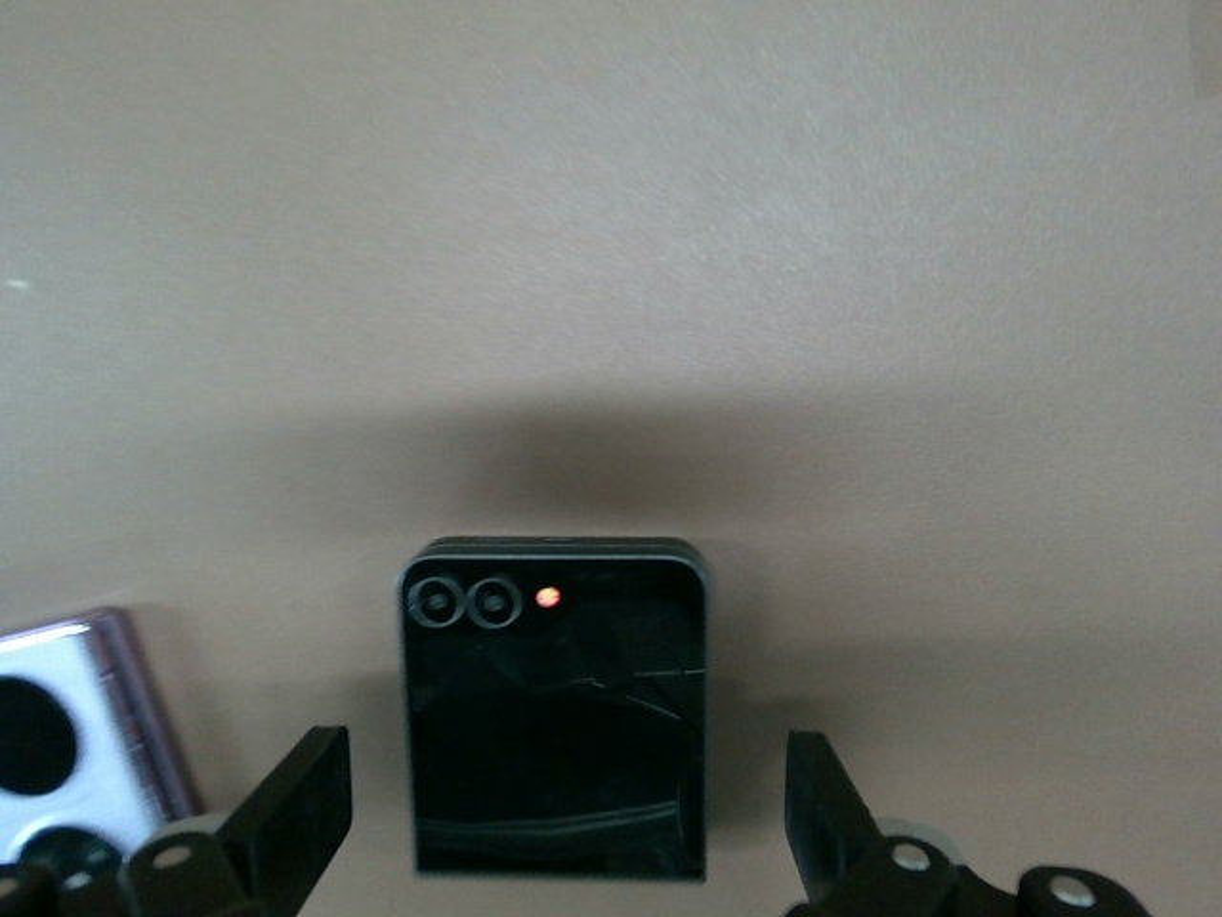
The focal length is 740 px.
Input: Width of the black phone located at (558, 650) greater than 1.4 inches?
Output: yes
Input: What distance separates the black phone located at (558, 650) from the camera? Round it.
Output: 7 inches
